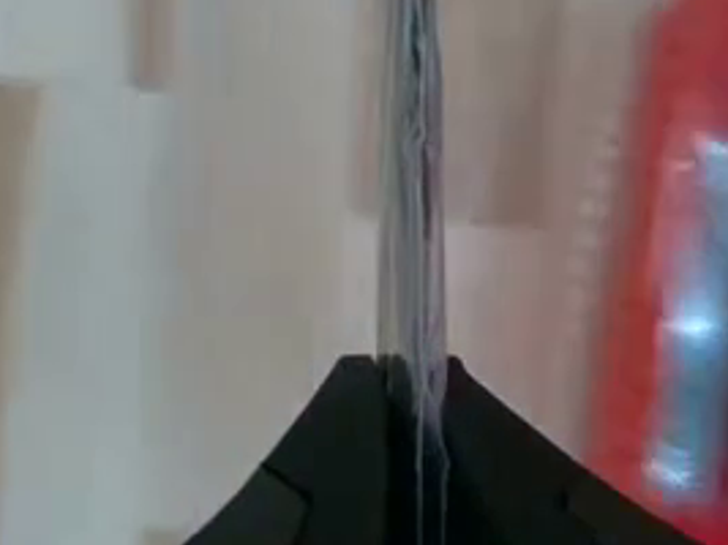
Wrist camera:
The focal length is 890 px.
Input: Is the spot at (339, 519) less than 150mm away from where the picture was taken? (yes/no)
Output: yes
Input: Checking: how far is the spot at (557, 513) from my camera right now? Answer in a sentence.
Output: From the viewpoint of this photo, the spot at (557, 513) is 68mm away.
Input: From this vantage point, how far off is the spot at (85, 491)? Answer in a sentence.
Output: The spot at (85, 491) lies at roughly 197mm from the camera.
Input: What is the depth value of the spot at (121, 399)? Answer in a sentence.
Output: The z-distance from the camera to the spot at (121, 399) is 196mm.
